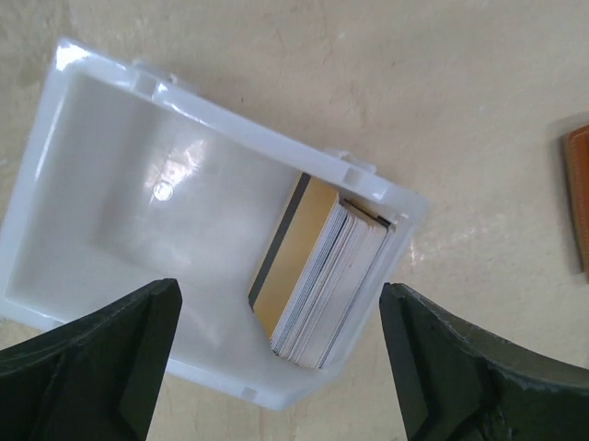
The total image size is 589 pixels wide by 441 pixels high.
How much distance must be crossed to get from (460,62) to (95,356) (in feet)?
0.775

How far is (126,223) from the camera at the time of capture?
245 mm

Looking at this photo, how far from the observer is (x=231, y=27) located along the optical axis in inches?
8.77

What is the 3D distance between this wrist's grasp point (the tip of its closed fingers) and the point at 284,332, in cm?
6.5

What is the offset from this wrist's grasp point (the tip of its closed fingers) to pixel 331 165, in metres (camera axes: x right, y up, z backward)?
(0.021, 0.048, -0.015)

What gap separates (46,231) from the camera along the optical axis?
0.800ft

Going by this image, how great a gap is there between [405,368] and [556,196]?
0.199 meters

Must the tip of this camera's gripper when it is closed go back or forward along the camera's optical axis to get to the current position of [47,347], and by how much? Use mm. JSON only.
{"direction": "back", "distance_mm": 66}

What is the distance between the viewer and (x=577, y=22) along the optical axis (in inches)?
8.96

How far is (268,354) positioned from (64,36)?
0.209 m

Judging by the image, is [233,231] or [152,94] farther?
[233,231]

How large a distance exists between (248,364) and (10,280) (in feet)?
0.370

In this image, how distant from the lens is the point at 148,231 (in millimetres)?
246

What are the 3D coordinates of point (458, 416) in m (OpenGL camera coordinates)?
(0.034, -0.040, -0.080)

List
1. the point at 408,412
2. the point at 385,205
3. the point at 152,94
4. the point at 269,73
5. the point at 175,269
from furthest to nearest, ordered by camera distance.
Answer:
the point at 175,269
the point at 269,73
the point at 385,205
the point at 152,94
the point at 408,412

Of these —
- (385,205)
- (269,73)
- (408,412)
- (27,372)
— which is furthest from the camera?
(269,73)

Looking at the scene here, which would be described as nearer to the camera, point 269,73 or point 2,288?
point 2,288

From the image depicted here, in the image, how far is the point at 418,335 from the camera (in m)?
0.106

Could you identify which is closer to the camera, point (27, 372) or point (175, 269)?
point (27, 372)

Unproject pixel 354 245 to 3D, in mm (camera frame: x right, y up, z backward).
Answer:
(30, -13, -195)

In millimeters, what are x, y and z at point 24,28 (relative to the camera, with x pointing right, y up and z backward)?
(-149, 106, -220)

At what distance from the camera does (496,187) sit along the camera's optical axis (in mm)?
248

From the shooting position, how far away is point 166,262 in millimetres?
251

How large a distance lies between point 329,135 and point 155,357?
0.160m

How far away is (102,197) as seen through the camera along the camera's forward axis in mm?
241

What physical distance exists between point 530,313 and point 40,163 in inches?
11.79

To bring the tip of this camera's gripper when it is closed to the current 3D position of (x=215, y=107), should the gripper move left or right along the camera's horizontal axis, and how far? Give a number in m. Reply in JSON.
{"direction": "left", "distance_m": 0.025}
